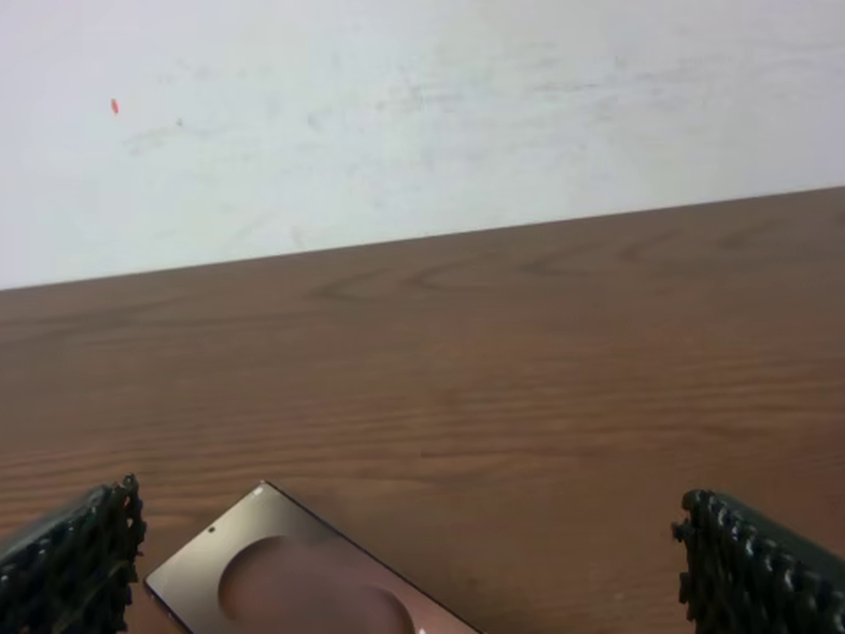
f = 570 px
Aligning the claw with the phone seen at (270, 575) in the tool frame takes 7.4 cm to the left and 15.8 cm down.
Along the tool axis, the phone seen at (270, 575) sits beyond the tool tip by 11.9 cm.
